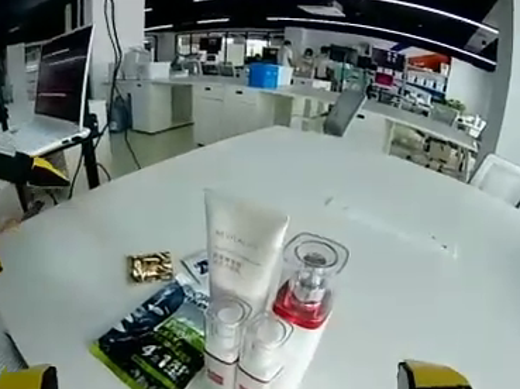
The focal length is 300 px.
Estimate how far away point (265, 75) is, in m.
2.52
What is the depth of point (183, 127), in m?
3.69
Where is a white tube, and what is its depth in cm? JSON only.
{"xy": [247, 233], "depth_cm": 18.5}
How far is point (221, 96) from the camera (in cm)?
275.8
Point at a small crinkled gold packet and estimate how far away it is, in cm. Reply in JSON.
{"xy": [145, 265], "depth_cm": 41.0}
